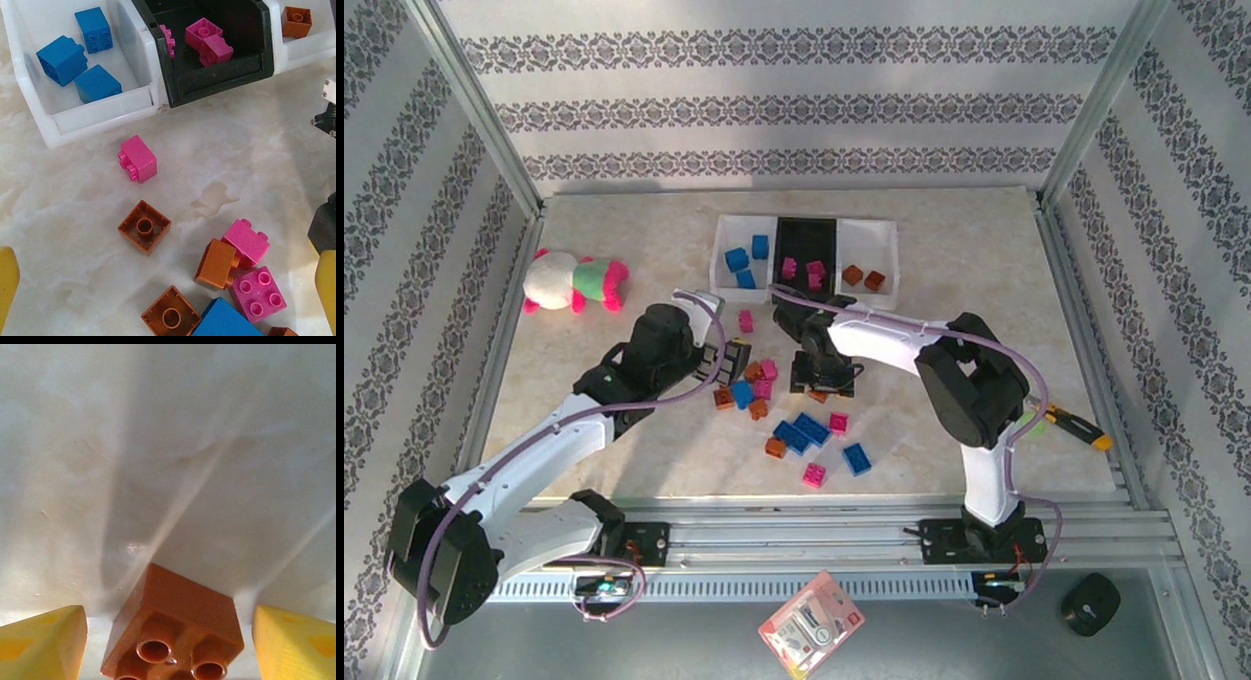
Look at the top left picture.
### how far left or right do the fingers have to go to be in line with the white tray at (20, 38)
left: 13.6 centimeters

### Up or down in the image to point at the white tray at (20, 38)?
up

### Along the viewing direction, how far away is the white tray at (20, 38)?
27.5 centimeters

